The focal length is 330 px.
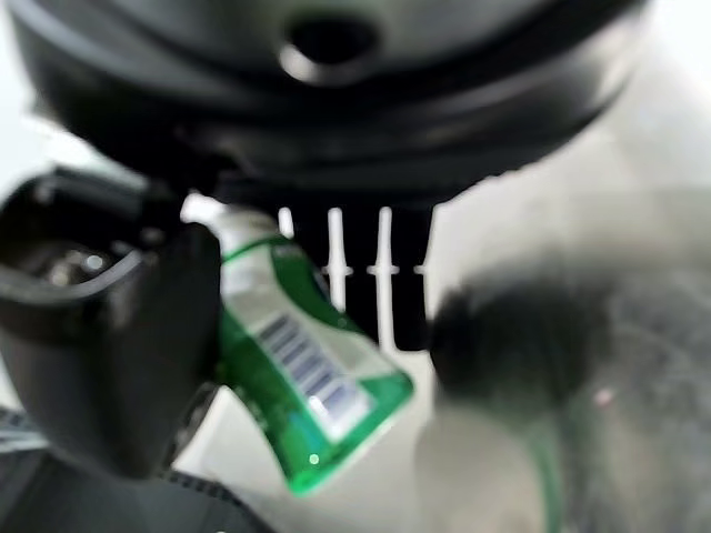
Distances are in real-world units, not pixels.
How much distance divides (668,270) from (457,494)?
5.53 inches

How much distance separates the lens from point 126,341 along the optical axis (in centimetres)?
6.4

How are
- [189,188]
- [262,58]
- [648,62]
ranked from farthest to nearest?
[648,62] → [189,188] → [262,58]

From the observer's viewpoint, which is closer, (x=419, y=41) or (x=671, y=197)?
(x=419, y=41)

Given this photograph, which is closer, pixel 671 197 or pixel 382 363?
pixel 382 363

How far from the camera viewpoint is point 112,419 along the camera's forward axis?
7.0 centimetres

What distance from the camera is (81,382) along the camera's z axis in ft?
0.209

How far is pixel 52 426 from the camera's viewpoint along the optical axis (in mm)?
69

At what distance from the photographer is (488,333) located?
17.4 cm

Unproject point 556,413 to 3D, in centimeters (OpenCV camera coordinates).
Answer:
(9.4, 6.4, 15.8)

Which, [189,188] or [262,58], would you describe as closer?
[262,58]

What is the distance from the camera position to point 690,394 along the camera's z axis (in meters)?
0.134

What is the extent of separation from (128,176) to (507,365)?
170 millimetres

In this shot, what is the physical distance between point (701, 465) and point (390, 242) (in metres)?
0.151

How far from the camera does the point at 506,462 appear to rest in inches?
6.31

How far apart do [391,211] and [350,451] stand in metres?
0.071

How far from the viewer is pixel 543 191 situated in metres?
0.160

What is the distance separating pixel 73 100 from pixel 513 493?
202 mm

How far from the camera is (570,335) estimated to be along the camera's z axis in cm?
15.8

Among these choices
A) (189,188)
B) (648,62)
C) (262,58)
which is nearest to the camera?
(262,58)

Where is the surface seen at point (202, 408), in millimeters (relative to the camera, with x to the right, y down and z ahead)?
(-44, 38, 97)

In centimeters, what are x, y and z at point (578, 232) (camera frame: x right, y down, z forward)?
(10.1, -2.1, 15.2)

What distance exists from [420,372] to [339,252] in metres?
0.094
